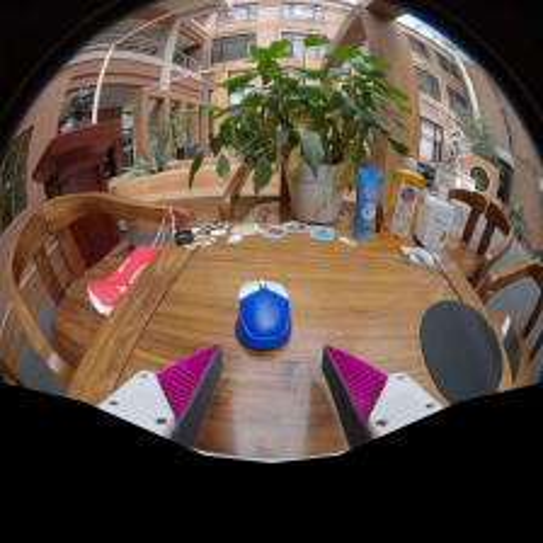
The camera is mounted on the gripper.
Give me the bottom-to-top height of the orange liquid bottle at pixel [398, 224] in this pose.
18.4 cm

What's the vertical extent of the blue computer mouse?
4.0 cm

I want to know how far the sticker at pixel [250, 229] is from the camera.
47.1 cm

